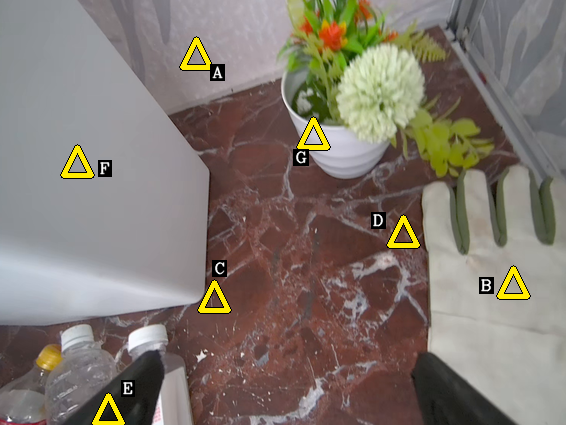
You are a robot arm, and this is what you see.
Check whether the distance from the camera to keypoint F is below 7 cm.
No.
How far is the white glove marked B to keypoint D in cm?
Roughly 10.4 cm.
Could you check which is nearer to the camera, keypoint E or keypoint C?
Keypoint E.
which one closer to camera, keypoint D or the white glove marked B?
The white glove marked B.
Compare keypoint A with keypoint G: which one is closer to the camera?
Keypoint G.
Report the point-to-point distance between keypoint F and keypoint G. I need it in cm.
Roughly 19.5 cm.
